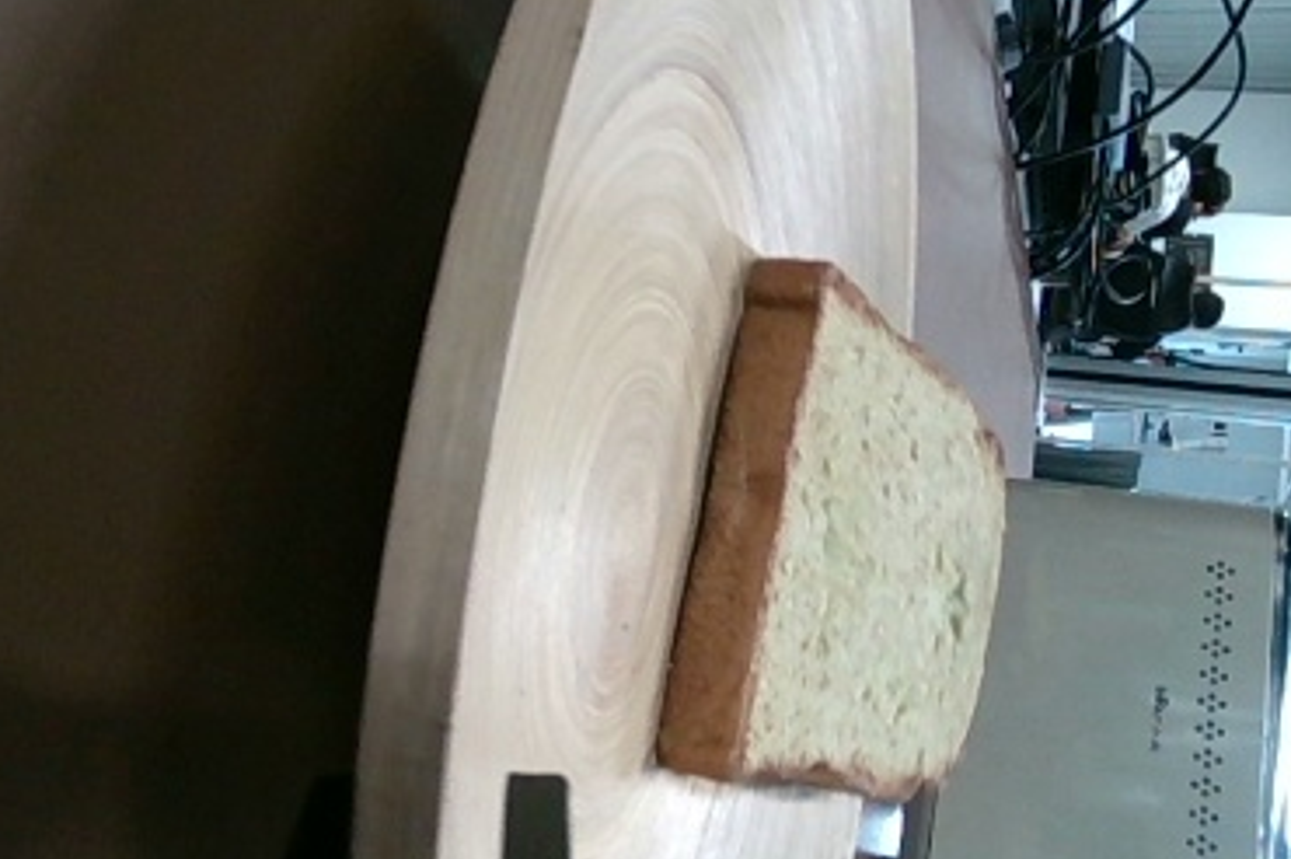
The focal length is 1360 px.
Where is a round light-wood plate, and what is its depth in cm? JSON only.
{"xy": [703, 92], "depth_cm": 24.1}
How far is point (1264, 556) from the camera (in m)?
0.644
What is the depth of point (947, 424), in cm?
34.8
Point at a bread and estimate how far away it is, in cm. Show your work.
Position in the image: (835, 626)
Opposite edges: (804, 781), (891, 329)
Size in the image = sqrt((891 - 804)**2 + (781 - 329)**2) = 460 px
True size ~ 10.3 cm
Depth = focal length * true size / size in the image = 1360 * 10.3 / 460 = 30.5 cm
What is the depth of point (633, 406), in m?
0.237
